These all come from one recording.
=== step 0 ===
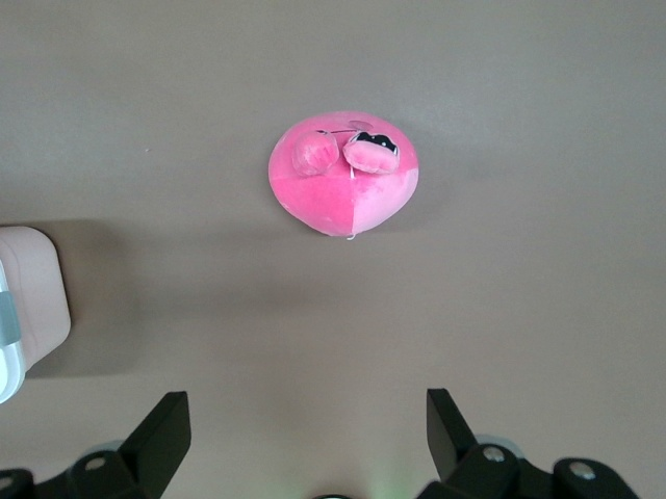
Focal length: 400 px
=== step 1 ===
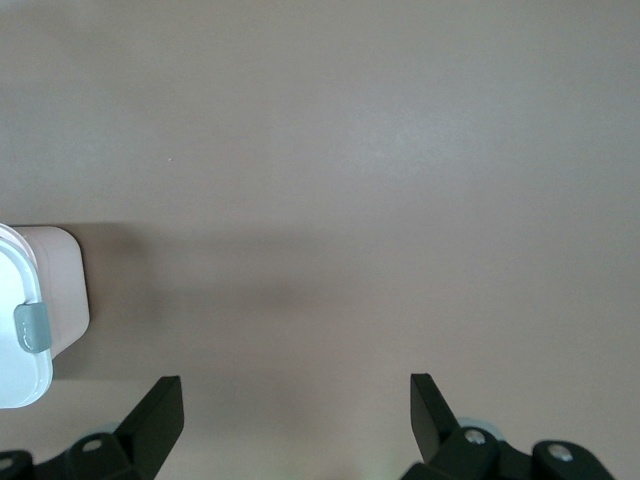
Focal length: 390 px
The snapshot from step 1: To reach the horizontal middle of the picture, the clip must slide right.
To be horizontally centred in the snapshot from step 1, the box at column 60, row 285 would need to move right.
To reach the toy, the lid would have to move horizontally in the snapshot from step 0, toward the right.
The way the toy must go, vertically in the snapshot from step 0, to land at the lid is down.
